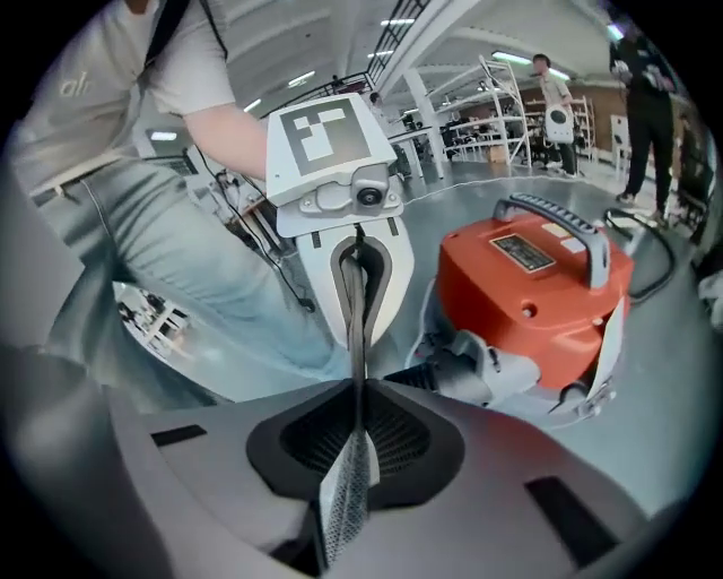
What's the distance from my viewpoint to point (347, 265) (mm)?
The depth is 147 millimetres.

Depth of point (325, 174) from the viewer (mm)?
Approximately 97 millimetres.

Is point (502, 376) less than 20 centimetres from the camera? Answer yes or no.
Yes.

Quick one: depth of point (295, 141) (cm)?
Approximately 9.1 centimetres.

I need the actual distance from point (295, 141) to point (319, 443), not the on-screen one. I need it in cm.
Roughly 18.7 centimetres.

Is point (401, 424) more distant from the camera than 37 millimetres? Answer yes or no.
Yes.

